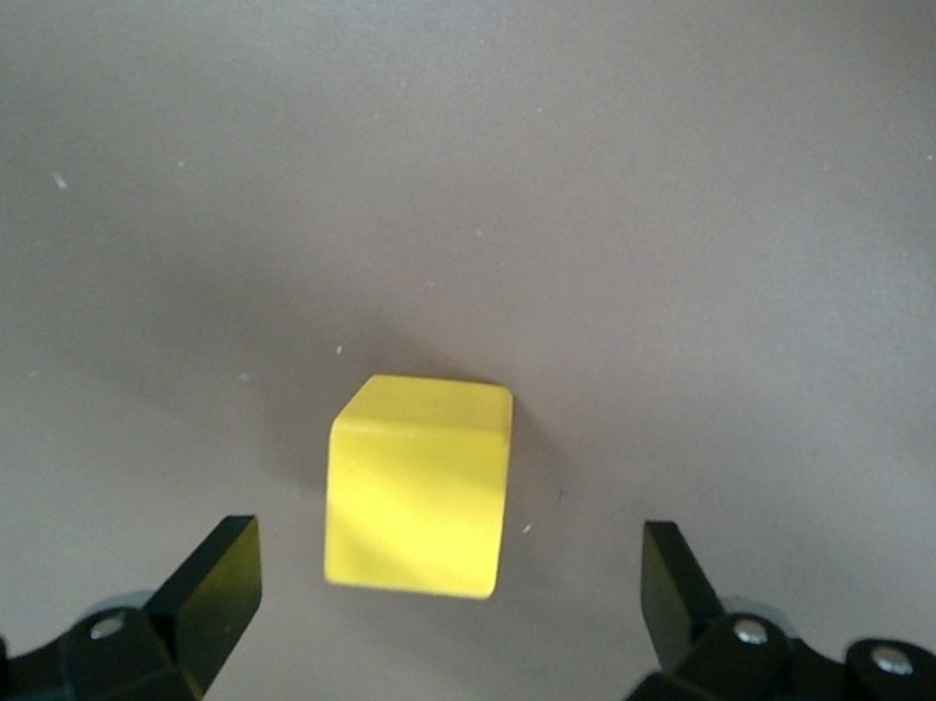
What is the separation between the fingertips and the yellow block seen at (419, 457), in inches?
0.9
